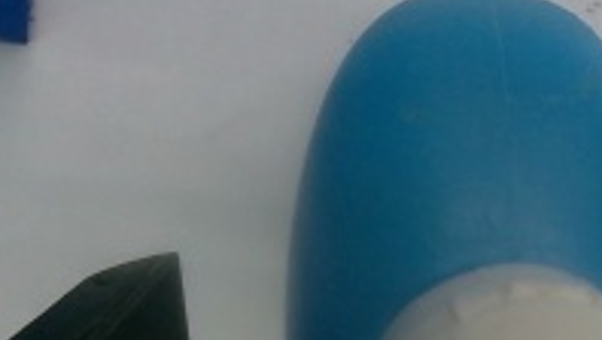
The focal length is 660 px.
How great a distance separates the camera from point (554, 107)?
0.248ft

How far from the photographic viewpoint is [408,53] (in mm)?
84

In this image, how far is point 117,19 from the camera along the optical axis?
24.5 cm

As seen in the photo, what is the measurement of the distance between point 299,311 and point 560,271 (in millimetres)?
33

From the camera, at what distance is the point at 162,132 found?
9.72 inches

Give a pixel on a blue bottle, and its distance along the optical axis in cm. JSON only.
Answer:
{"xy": [478, 150], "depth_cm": 7.3}

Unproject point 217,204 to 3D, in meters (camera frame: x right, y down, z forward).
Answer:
(-0.029, 0.013, 0.248)

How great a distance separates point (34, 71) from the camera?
9.80 inches

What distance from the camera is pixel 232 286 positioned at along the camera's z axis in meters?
0.250

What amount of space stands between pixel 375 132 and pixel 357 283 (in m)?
0.019

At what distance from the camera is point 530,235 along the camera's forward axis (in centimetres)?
6.7

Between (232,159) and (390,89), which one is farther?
(232,159)

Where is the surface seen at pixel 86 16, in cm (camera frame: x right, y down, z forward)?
(-7.1, -5.1, 24.5)

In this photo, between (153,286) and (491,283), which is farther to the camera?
(153,286)

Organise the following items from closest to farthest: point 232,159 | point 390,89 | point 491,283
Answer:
1. point 491,283
2. point 390,89
3. point 232,159

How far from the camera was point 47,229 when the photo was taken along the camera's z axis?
0.254 meters

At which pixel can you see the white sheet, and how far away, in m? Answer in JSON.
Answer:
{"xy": [141, 180], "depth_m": 0.249}

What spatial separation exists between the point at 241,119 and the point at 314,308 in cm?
17.0

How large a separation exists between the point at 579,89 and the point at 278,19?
17.1 cm
